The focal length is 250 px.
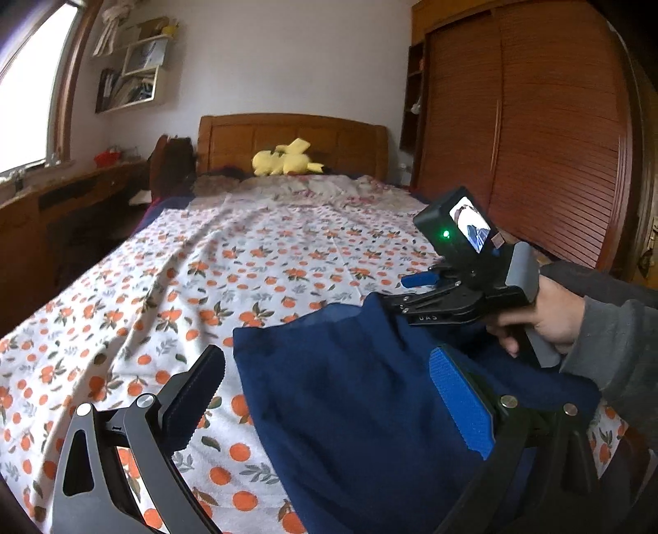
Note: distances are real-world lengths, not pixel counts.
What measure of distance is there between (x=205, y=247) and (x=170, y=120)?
171.2 cm

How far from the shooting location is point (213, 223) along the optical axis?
72.4cm

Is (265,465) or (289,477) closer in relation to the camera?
(289,477)

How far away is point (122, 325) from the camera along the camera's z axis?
11.66 inches

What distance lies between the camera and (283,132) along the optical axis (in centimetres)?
164.0

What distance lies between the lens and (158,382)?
233mm

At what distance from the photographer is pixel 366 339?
0.317m

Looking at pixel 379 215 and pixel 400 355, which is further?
pixel 379 215

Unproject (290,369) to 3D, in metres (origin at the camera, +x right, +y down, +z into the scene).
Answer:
(-0.042, 0.105, 0.272)

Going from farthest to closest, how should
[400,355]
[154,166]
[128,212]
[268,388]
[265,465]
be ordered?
[128,212] → [154,166] → [400,355] → [268,388] → [265,465]

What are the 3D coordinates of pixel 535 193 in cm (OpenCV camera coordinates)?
(89.3, -35.7, 76.8)

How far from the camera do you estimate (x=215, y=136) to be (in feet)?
4.992

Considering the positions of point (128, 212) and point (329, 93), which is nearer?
point (128, 212)

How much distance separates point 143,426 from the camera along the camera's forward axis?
0.049 m

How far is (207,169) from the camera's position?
1.570m

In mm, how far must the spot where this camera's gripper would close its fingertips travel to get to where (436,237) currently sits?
130

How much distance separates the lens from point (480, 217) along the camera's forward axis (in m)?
0.205

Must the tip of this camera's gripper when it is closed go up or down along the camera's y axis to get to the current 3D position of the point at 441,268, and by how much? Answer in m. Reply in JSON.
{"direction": "up", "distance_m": 0.045}

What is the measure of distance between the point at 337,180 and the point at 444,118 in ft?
2.808

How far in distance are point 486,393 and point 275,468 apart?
16.8cm

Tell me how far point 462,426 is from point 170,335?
357 millimetres

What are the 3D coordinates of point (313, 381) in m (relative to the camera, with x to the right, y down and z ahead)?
(-0.015, 0.111, 0.251)

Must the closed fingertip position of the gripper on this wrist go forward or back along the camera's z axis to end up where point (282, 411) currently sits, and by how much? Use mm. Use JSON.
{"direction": "forward", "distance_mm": 79}

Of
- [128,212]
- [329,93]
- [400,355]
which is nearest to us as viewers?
[400,355]

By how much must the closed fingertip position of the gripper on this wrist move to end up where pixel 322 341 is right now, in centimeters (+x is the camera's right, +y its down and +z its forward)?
(-0.6, 4.9, 18.6)

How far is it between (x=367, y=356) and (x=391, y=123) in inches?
85.70

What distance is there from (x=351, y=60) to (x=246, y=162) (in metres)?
1.242
